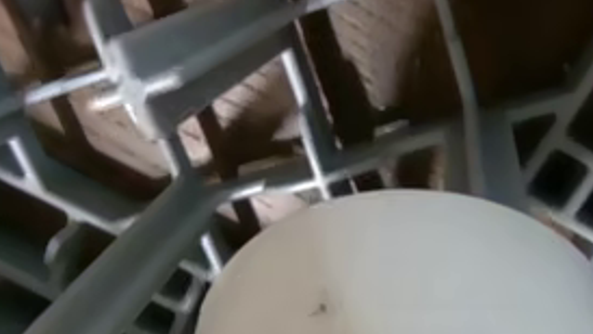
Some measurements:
Please report the distance between the lens and point (215,50).
110 millimetres
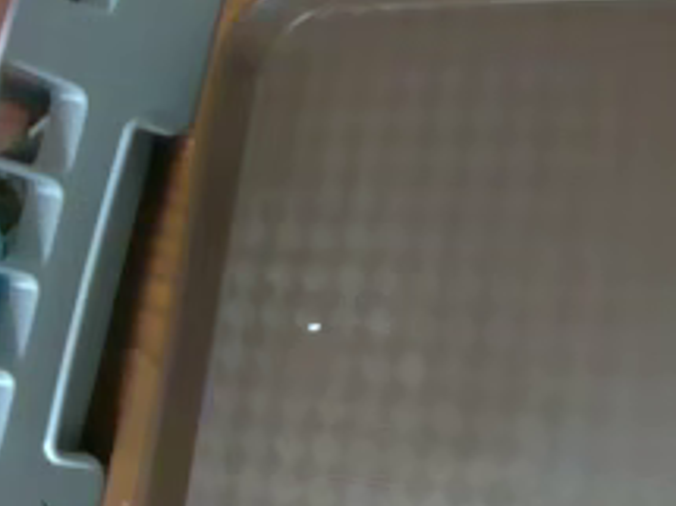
Please report the distance between the lens and point (287,146).
465 millimetres
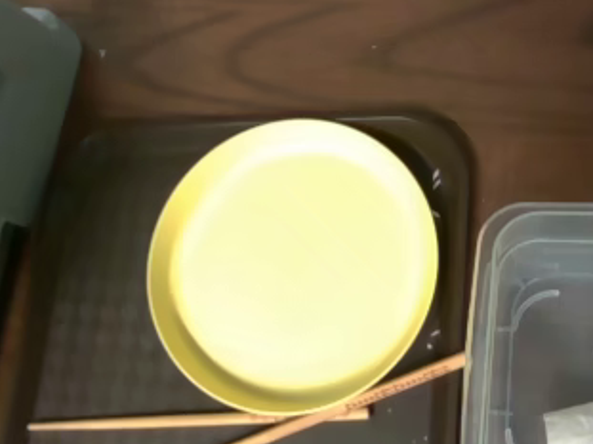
Please report the distance between the lens and point (199,265).
412 millimetres
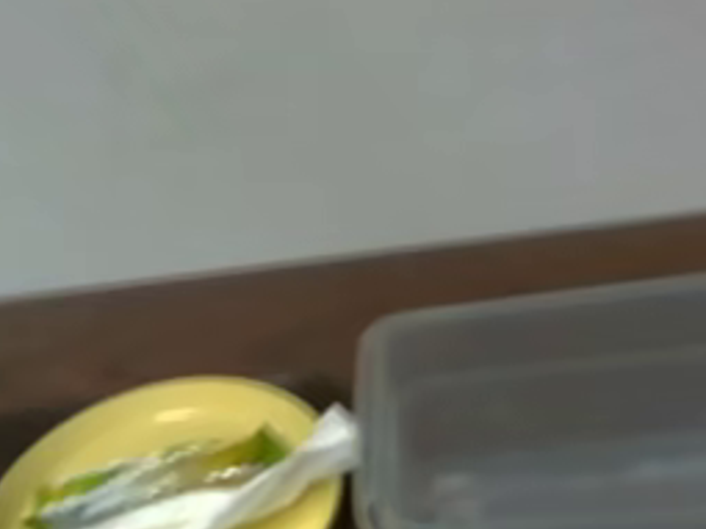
Please report the distance between the lens and point (621,527).
282 millimetres
